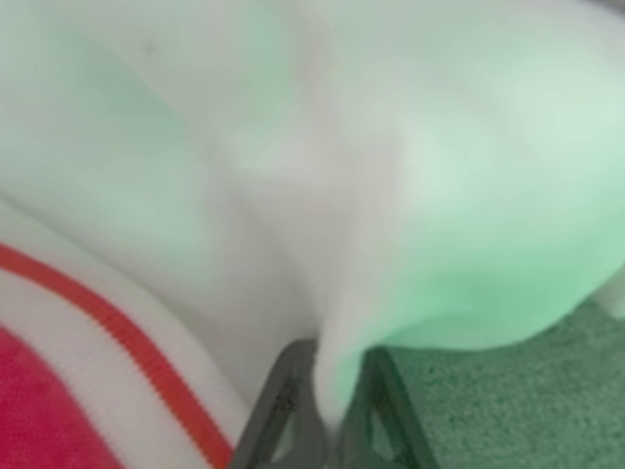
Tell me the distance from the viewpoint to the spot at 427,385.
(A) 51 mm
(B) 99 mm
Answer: B
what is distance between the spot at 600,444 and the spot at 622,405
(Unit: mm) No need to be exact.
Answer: 6 mm.
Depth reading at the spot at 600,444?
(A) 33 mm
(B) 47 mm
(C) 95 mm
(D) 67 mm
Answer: C
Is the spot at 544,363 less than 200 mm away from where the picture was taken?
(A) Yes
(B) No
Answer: A
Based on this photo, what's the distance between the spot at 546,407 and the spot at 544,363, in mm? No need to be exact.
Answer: 5 mm.
